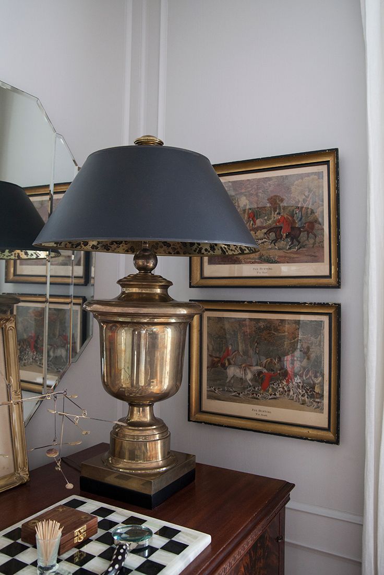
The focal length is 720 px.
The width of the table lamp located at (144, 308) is 0.44 meters.
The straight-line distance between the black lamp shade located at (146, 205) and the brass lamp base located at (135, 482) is 0.57 meters.
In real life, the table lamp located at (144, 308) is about 0.74 meters long.
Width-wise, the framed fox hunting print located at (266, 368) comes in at 0.39 meters.
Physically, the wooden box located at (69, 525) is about 0.14 meters in length.
